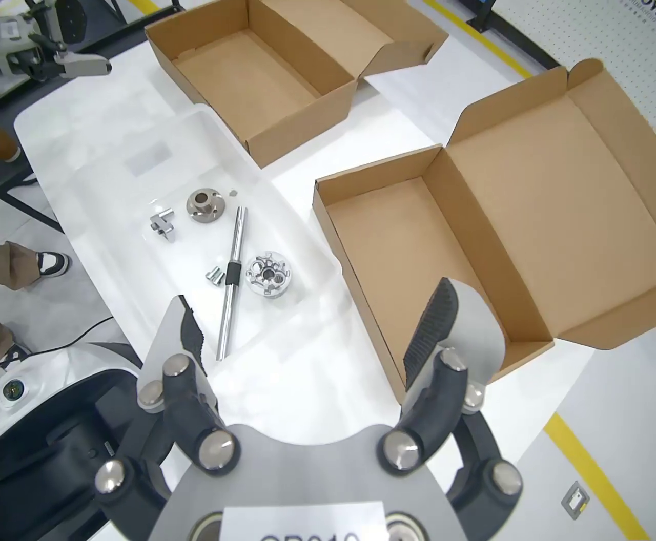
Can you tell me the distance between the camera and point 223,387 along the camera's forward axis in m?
0.31

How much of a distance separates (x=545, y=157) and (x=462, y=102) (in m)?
1.24

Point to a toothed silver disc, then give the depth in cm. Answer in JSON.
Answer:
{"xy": [266, 274], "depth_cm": 34.4}

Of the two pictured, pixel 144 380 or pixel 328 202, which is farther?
pixel 328 202

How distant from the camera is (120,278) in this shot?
1.097 feet

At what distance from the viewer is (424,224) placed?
399 mm

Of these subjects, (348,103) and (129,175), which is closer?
(129,175)

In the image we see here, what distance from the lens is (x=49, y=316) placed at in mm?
814

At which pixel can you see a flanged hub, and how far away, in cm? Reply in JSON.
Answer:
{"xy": [204, 204], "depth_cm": 35.7}

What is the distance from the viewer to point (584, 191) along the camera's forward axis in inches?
12.49

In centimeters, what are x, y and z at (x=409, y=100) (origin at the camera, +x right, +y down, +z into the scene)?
(44.3, -84.5, 119.3)

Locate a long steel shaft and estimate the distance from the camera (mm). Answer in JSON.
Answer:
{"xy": [234, 277], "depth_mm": 340}

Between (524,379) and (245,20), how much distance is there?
0.82 m

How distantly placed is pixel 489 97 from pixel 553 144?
12.6 cm

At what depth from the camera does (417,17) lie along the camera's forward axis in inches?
17.16

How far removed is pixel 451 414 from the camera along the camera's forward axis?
6.6 centimetres

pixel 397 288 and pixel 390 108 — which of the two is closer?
pixel 397 288

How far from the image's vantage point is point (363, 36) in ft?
1.50

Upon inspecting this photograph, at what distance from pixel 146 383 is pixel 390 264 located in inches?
13.61

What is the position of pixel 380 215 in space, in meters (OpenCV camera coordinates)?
(0.094, -0.084, 0.399)
